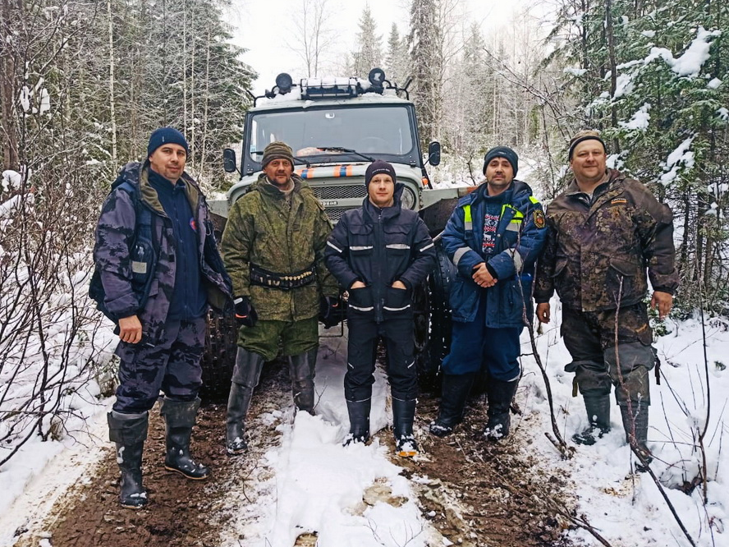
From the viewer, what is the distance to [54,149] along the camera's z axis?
741cm

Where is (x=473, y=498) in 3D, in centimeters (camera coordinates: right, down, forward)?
(60, 124, 289)

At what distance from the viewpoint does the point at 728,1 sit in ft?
17.6

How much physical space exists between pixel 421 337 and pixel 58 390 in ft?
8.86

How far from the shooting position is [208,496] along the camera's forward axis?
9.62 feet

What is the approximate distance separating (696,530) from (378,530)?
147 centimetres

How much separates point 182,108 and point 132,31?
303cm

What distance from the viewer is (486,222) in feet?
11.4

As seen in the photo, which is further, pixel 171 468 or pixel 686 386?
pixel 686 386

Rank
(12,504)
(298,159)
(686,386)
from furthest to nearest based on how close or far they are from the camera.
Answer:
1. (298,159)
2. (686,386)
3. (12,504)

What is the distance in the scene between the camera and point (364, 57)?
34384 millimetres

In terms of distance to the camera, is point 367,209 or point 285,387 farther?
point 285,387

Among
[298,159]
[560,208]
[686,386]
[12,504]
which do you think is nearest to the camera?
[12,504]

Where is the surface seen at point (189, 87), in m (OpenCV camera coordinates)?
(-6.77, -7.18, 19.95)

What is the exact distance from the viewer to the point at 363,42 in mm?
35788

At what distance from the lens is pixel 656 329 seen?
18.2 ft

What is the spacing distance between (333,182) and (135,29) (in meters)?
17.8

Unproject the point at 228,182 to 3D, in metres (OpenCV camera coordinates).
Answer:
(-5.42, -3.62, 20.63)

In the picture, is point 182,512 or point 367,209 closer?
point 182,512

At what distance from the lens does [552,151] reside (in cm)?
1492

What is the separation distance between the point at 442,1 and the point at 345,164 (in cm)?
2374

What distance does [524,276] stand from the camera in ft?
11.4

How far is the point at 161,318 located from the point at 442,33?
25.3m
